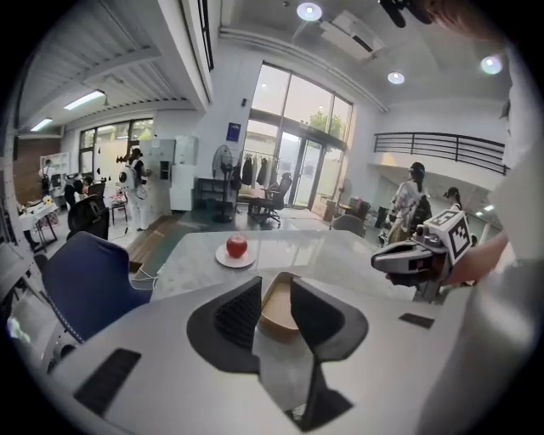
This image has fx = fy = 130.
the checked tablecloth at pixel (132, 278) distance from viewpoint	not in view
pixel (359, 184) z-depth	4.50 m
